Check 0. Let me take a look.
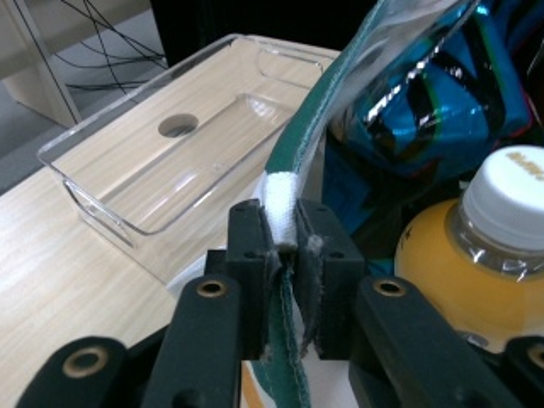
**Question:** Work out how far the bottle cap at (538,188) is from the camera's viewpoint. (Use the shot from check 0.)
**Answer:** Approx. 113 mm

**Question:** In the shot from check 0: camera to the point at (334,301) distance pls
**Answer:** Approx. 80 mm

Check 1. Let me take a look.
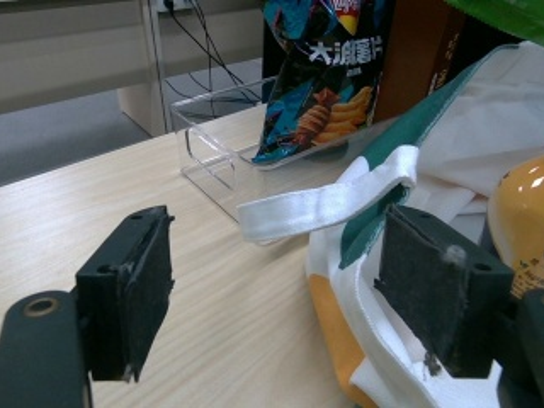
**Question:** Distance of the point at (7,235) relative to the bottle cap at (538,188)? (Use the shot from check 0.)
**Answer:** Approx. 399 mm

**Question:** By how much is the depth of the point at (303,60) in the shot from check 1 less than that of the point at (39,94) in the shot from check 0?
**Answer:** 1210 mm

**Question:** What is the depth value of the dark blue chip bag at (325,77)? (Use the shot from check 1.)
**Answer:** Approx. 360 mm

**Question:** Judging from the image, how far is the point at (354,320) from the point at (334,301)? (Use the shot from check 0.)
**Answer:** Approx. 6 mm

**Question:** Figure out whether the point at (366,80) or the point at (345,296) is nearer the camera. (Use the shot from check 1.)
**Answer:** The point at (345,296)

